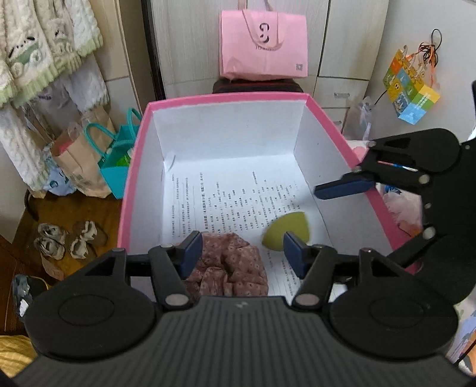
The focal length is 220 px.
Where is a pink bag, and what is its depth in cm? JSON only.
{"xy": [261, 45], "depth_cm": 66.7}
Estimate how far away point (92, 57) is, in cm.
67.9
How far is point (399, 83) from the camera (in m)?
0.66
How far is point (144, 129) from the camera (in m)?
0.21
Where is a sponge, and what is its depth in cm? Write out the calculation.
Pixel: (294, 222)
Endpoints: (262, 239), (308, 224)
Apparent size = sqrt((308 - 262)^2 + (239 - 224)^2) = 48 px
Actual size ≈ 5.3 cm
Distance from the camera = focal length * actual size / apparent size = 220 * 5.3 / 48 = 24.3 cm
